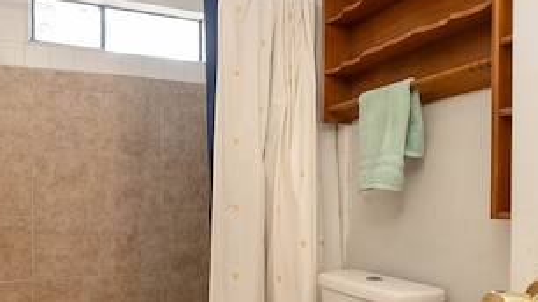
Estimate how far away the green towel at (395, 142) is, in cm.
143.6
